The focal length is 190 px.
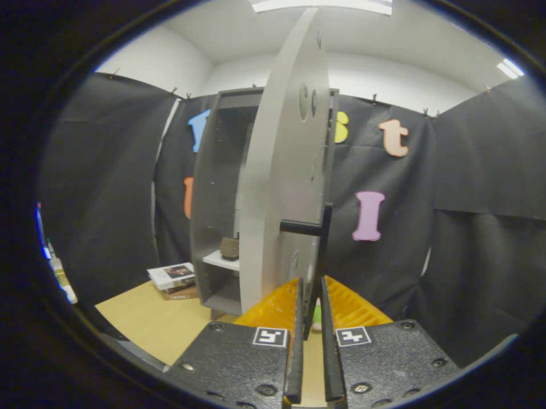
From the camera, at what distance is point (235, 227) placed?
2.687 feet

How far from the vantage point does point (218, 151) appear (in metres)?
0.61

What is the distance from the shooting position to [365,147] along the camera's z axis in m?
0.96

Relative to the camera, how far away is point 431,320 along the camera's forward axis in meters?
0.56

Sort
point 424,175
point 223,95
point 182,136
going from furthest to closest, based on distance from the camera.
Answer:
point 182,136 > point 424,175 > point 223,95

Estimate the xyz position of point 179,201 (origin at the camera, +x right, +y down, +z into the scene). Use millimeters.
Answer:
(-604, -28, 1089)

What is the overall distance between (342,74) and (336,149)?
810 millimetres

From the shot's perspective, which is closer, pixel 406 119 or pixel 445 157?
pixel 445 157

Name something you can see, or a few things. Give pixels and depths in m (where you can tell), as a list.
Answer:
- tabletop (148, 320)
- black handle (321, 251)
- brownish shoe (228, 248): 0.582 m
- cabinet door (284, 181)
- shoe cabinet (215, 227): 0.668 m

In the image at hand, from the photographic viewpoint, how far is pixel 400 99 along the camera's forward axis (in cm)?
89.4

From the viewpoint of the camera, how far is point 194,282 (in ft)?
2.56

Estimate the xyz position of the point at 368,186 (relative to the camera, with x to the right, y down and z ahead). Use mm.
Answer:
(537, -123, 960)

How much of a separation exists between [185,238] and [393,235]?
1.27m

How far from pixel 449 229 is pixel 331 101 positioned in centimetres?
96.2

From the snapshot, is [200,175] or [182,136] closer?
[200,175]

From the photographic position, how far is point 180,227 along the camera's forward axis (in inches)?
42.73

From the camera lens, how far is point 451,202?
663 mm

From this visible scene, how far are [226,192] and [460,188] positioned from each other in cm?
115.0
